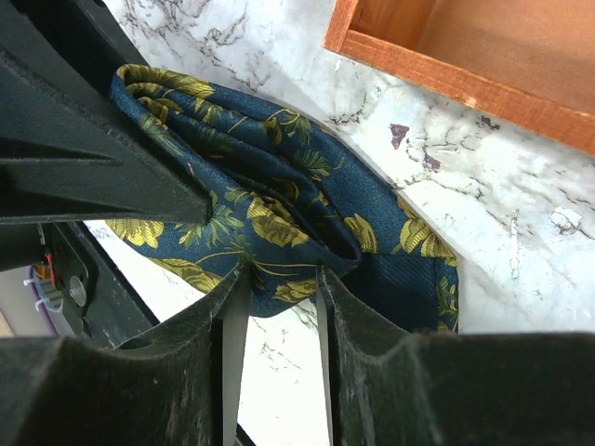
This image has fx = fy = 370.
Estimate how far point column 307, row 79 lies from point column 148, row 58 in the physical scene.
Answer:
They're about 0.123 m apart.
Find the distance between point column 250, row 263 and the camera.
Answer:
Estimated at 0.142 m.
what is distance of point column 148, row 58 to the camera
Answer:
Maybe 0.223 m.
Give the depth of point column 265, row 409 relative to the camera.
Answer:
Around 0.220 m.
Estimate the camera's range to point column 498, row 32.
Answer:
It's roughly 0.110 m from the lens.
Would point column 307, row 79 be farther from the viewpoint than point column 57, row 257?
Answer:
no
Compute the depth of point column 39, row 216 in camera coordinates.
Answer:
Looks like 0.127 m.
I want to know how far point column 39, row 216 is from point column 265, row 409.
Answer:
My estimate is 0.164 m.
